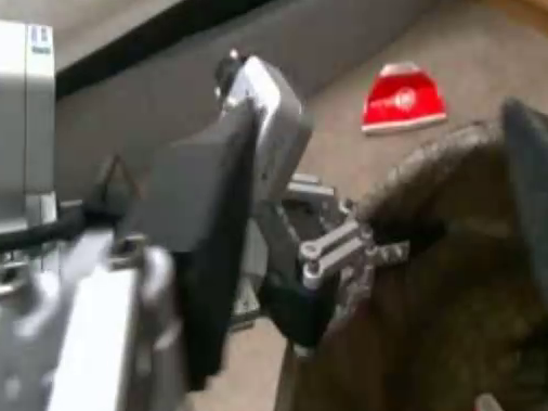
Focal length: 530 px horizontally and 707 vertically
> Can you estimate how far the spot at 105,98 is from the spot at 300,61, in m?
It's about 0.394 metres.
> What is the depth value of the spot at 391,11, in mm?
The spot at 391,11 sits about 1200 millimetres away.
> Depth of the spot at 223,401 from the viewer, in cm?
Its depth is about 78.1 centimetres.
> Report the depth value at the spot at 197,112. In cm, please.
The depth is 107.3 centimetres.
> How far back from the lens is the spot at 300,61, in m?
The depth is 1.121 metres.
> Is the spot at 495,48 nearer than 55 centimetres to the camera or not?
No.
